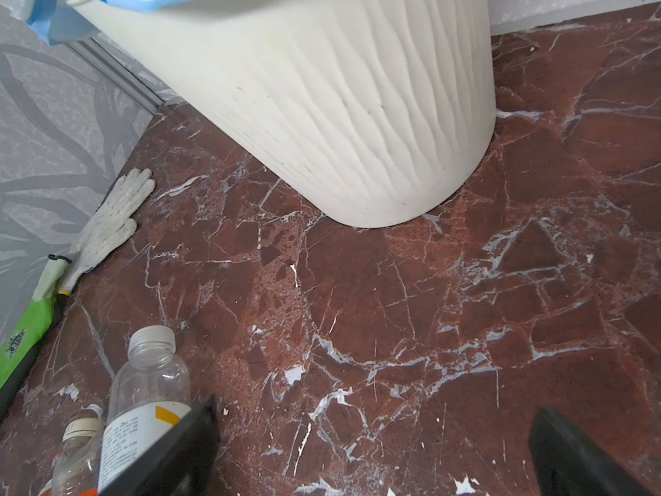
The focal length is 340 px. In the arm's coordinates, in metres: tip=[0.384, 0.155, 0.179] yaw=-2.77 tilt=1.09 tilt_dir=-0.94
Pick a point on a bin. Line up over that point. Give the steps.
Bin: pixel (343, 104)
Where the gripper would land: (477, 442)
Error right in the picture ≈ -0.023 m
Error up in the picture ≈ 0.154 m
Picture right, in the arm's axes = (cos(yaw), sin(yaw)) = (cos(-2.77), sin(-2.77)) = (-0.932, -0.363)
Picture up, in the arm's axes = (-sin(yaw), cos(yaw)) = (0.363, -0.932)
Move = error right · picture right + error up · picture up = -0.023 · (-0.932, -0.363) + 0.154 · (0.363, -0.932) = (0.077, -0.135) m
Target = tip + move = (0.384, 0.155) + (0.077, -0.135) = (0.461, 0.020) m
Distance to move = √(0.077² + (-0.135)²) = 0.155 m
Lined up before moving (within 0.02 m)? 0.155 ≥ 0.02, so no
